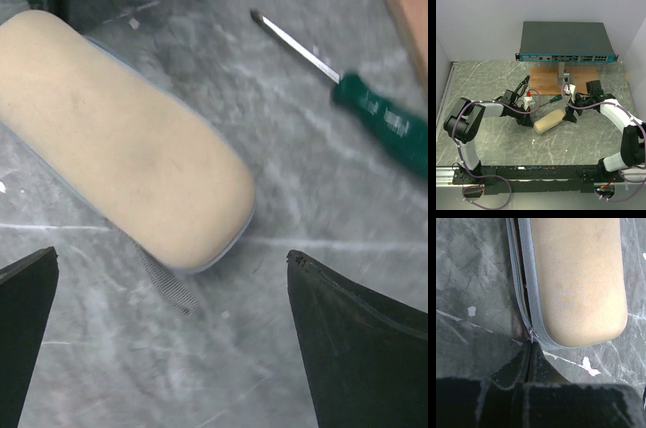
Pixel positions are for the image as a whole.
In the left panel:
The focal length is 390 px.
Should the TCP slide left or right to align with the green-handled screwdriver at (397, 133)?
Answer:
right
How far must I push the gripper forward so the fingertips line up with the flat beige oval sleeve at (110, 141), in cm?
Answer:
7.4 cm
For alignment with the flat beige oval sleeve at (110, 141), what lateral step should the arm take, in cm?
Answer:
3.2 cm left
Suppose you drive the end effector forward by 5 cm. Would you still come up short of the green-handled screwdriver at (397, 133)? Write 1 for yes and 0 for no.
Answer:
1
